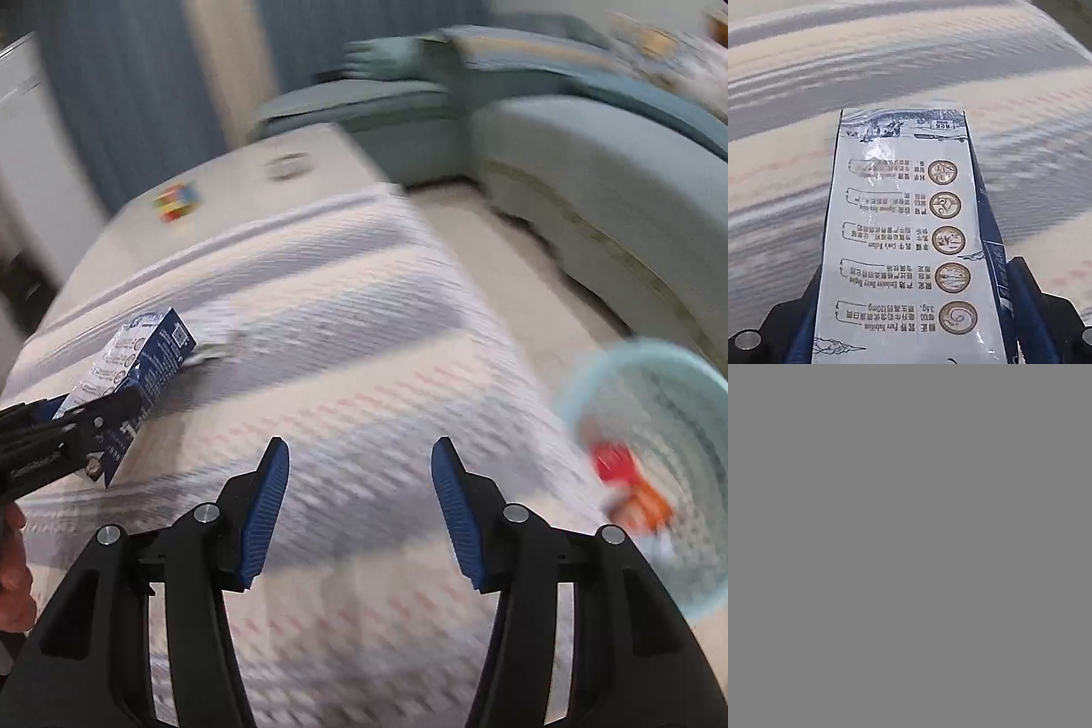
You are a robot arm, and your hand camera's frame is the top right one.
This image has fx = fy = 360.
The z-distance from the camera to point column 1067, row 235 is 0.195 meters.
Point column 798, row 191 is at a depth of 0.197 meters.
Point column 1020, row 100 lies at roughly 0.261 meters from the camera.
